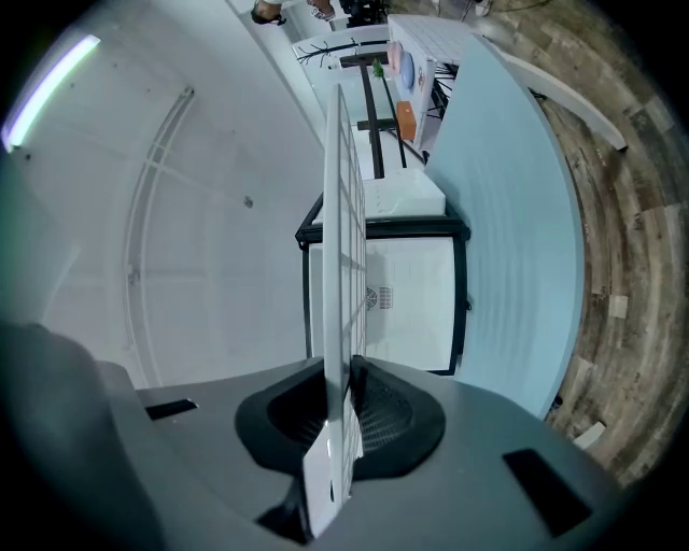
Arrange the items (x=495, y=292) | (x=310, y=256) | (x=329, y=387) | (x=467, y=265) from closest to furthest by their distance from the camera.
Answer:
(x=329, y=387) → (x=495, y=292) → (x=467, y=265) → (x=310, y=256)

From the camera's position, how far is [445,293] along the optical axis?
405 mm

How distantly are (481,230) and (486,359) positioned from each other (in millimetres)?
281

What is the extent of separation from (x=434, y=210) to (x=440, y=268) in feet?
0.510

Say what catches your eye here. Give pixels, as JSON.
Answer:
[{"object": "fridge", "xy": [394, 291]}, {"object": "shelf", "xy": [341, 269]}]

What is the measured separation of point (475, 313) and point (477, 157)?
0.358 m

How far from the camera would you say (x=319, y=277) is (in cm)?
51.1

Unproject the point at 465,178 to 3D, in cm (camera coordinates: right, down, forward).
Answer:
(30.1, -24.8, 31.5)

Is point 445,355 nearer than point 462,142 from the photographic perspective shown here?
No

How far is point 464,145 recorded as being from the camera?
0.913 feet

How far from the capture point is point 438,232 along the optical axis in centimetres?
36.5

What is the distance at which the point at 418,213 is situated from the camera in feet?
1.235

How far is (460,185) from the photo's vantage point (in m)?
0.350

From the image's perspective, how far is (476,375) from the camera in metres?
0.284

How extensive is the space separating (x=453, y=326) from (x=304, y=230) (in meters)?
0.500

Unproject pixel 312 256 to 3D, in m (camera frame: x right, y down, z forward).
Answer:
(-0.099, -0.060, 0.480)

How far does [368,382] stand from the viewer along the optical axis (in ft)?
0.270

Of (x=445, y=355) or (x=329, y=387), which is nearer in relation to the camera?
(x=329, y=387)
